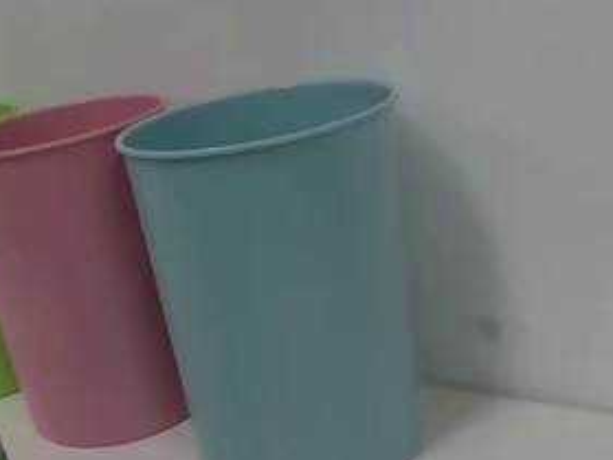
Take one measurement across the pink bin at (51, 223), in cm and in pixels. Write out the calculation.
Actual size ≈ 26.7 cm
Edges: (47, 108), (111, 443)
Size in the image = √((111 - 47)² + (443 - 108)²) = 341 px
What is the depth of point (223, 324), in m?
0.485
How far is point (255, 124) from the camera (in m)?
0.571
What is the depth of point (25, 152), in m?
0.533
